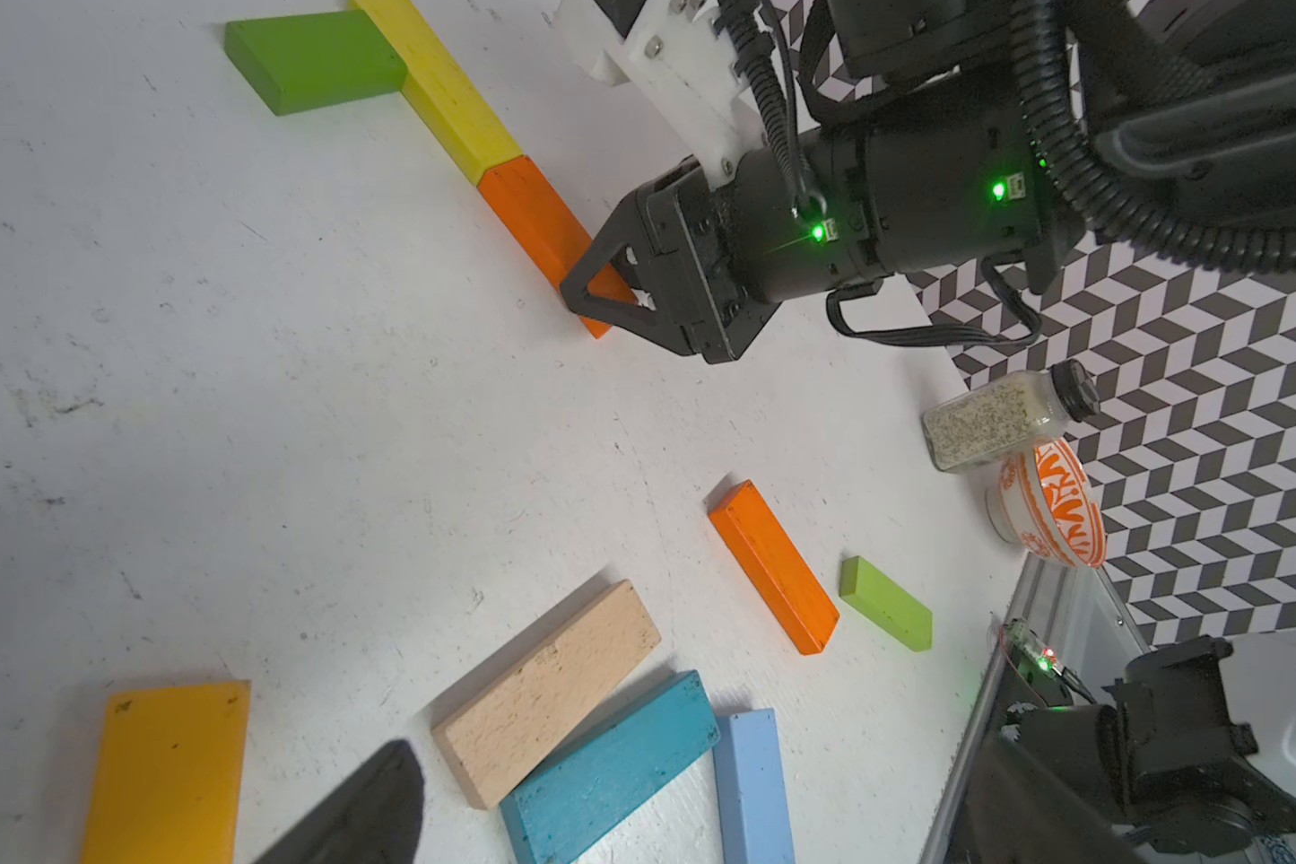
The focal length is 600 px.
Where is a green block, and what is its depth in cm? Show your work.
Position in the image: (311, 59)
Edges: (239, 70), (396, 52)
Apparent size = sqrt((396 - 239)^2 + (70 - 52)^2) = 158 px
Real size ≈ 6.3 cm
Depth = focal length * real size / apparent size = 600 * 6.3 / 158 = 23.9 cm
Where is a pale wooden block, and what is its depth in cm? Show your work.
Position in the image: (515, 721)
Edges: (454, 775), (649, 618)
Apparent size = sqrt((649 - 454)^2 + (775 - 618)^2) = 250 px
Real size ≈ 9.0 cm
Depth = focal length * real size / apparent size = 600 * 9.0 / 250 = 21.6 cm
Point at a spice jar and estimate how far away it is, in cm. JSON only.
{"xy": [1011, 414], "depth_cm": 43.7}
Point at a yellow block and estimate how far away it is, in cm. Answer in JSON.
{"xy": [162, 815], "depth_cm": 14.9}
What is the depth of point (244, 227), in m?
0.222
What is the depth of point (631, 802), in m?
0.228
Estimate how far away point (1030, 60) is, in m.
0.155
